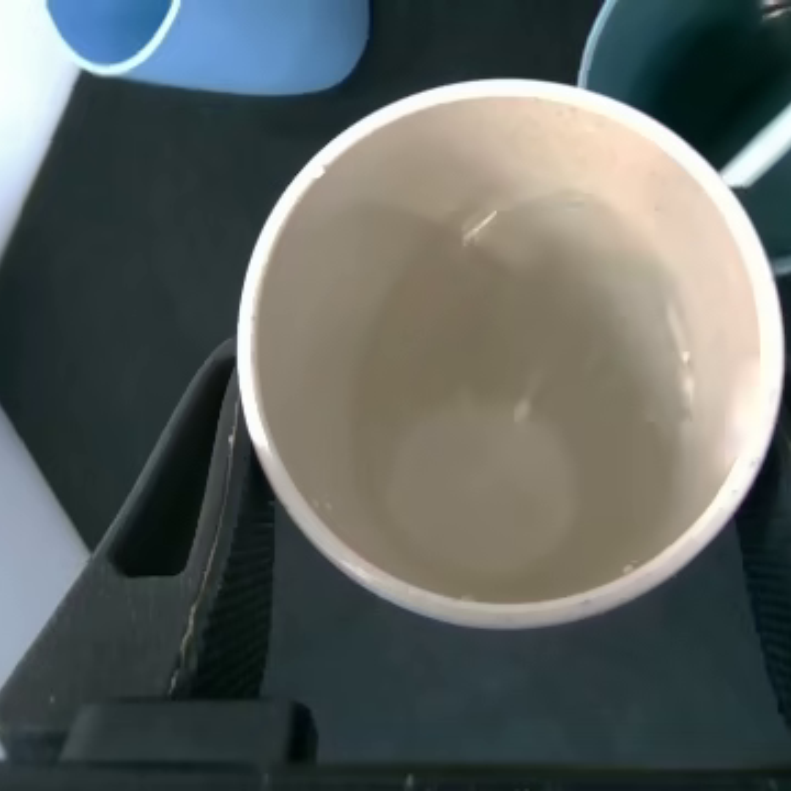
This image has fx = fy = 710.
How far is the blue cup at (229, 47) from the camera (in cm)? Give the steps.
Physical size ≈ 10.8 cm
Edges: (67, 47), (363, 47)
Size in the image = 363 - 67 = 296 px
Depth = focal length * physical size / size in the image = 710 * 10.8 / 296 = 25.9 cm
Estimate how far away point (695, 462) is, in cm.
10.5
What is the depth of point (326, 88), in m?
0.299
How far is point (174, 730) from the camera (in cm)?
6.4
